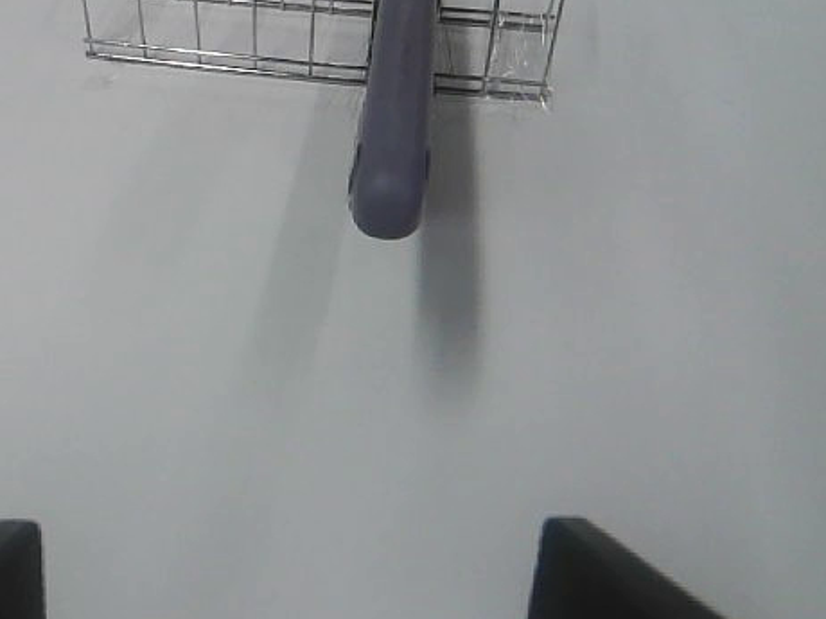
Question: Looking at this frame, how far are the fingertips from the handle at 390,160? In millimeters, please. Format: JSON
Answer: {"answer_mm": 216}

